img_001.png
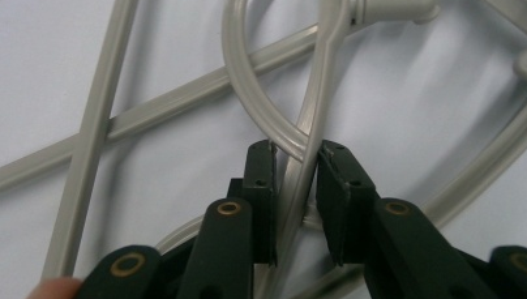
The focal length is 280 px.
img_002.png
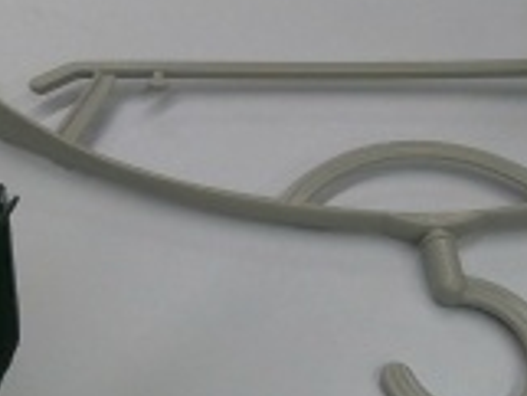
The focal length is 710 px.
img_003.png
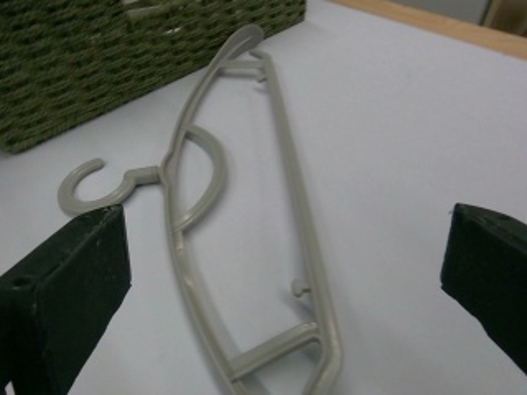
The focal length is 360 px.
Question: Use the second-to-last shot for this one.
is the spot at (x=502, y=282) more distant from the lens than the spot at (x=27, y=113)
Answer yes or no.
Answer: No

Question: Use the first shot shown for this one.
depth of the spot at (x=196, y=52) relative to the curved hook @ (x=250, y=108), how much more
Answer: 41 mm

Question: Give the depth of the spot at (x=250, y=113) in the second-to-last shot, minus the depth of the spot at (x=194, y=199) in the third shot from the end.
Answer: 219 mm

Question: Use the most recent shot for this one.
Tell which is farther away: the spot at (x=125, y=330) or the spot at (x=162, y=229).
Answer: The spot at (x=162, y=229)

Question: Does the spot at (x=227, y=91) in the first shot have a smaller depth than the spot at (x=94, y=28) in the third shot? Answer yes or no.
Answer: Yes

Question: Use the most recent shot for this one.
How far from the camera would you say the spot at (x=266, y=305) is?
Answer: 207 mm

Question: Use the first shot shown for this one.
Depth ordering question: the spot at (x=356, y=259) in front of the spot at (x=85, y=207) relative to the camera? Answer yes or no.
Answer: Yes

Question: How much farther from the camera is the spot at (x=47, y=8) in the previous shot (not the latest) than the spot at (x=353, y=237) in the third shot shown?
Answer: 157 mm

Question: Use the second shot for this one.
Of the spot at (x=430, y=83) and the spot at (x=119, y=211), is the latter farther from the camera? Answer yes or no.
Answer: No

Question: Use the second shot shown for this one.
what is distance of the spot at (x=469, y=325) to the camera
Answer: 265 mm

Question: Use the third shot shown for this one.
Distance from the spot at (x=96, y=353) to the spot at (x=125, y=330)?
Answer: 19 mm

